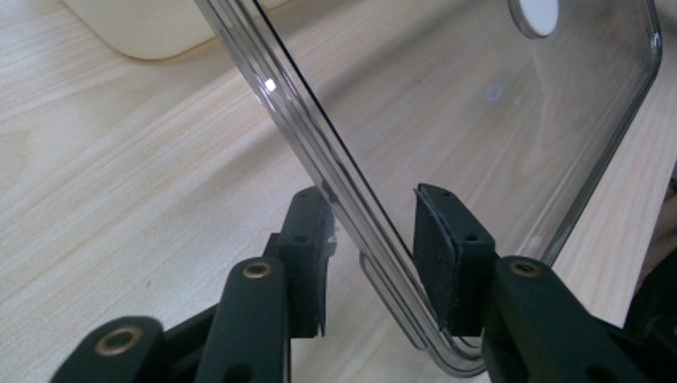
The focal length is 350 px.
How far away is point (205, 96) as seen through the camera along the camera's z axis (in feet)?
0.59

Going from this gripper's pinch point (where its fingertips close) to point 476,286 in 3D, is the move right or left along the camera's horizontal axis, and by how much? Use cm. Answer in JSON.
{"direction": "right", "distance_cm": 2.1}

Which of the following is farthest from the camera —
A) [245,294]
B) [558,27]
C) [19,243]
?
[558,27]

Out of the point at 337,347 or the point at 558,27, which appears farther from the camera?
the point at 558,27

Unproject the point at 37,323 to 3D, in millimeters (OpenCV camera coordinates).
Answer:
(-107, 47, 122)

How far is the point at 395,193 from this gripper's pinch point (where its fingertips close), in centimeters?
6.2

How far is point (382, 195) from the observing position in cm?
17.1

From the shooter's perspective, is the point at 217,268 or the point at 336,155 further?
the point at 217,268

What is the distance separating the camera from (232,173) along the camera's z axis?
16.2 centimetres

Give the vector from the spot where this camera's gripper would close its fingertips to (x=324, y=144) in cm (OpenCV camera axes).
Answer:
(-1.3, -2.0, -2.1)

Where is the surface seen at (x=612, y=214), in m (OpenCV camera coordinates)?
(0.151, 0.013, 0.190)

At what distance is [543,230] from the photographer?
0.583 feet

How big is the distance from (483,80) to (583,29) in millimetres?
128

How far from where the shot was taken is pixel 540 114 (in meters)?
0.22

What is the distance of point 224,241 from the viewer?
0.15 metres

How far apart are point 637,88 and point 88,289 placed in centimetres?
35.3

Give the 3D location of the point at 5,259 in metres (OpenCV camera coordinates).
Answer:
(-0.126, 0.025, 0.130)

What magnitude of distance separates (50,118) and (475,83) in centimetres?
23.2

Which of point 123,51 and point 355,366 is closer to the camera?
point 355,366

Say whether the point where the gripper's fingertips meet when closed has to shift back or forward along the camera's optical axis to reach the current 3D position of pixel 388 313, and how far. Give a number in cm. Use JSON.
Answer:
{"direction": "forward", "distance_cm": 3.1}

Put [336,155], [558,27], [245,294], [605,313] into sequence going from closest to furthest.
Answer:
[245,294], [336,155], [605,313], [558,27]

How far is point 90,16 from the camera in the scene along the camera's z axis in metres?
0.17

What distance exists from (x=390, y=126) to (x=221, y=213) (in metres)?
0.10

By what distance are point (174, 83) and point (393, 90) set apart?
0.398 feet

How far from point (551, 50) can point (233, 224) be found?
10.11 inches

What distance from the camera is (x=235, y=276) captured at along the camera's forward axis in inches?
2.68

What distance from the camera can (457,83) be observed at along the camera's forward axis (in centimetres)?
21.9
